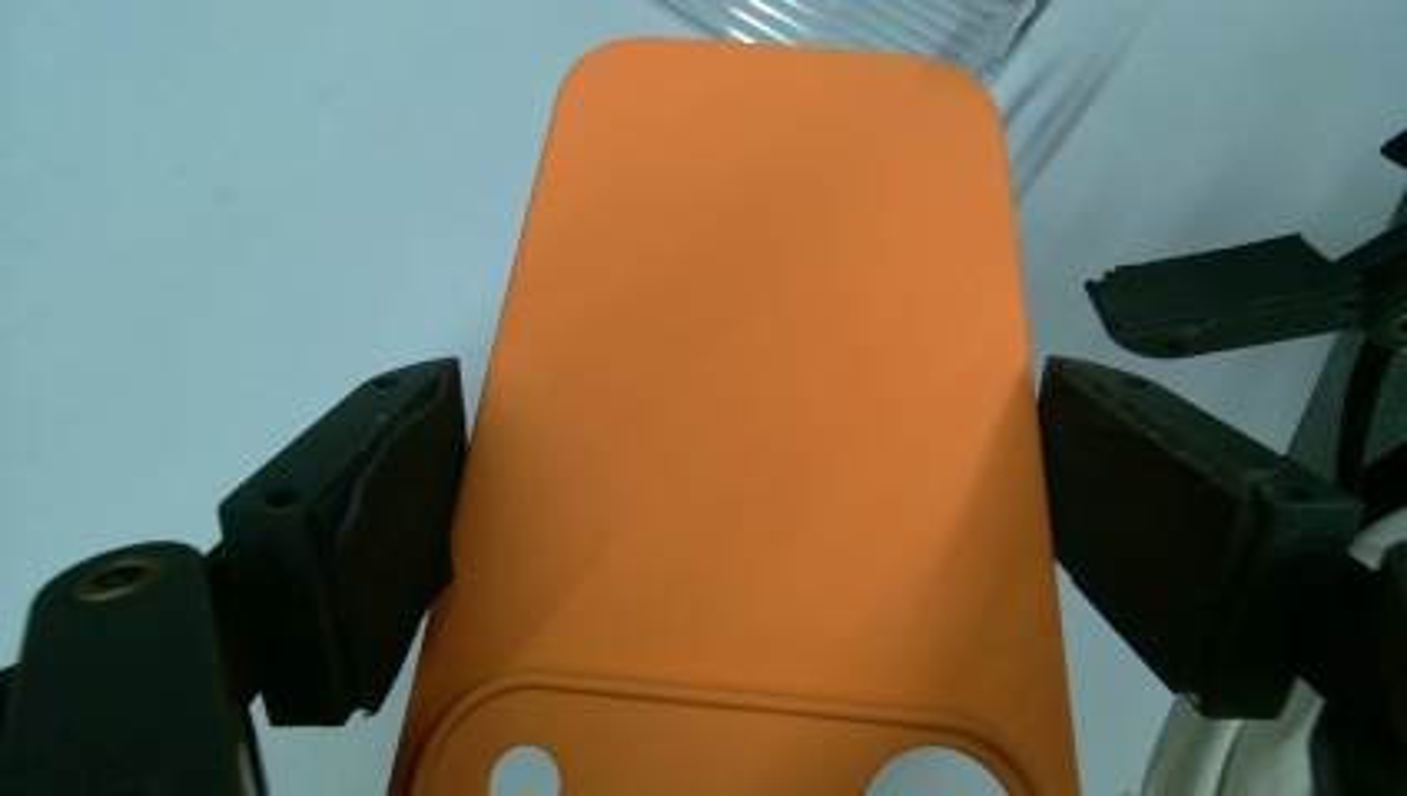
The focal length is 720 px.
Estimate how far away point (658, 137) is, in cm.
10.5
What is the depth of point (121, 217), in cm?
25.6
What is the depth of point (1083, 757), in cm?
20.7
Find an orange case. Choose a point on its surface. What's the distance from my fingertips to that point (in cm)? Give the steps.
Where the fingertips would meet: at (764, 446), depth ≈ 11.4 cm
Orange case: at (744, 611), depth ≈ 7.9 cm
Ahead = object depth - fingertip depth = 7.9 - 11.4 = -3.5 cm
Right of the fingertips ≈ -0.5 cm
Down from the fingertips ≈ 1.6 cm
Total distance = √(ahead² + right² + down²) = √((-3.5)² + (-0.5)² + 1.6²) = 3.9 cm
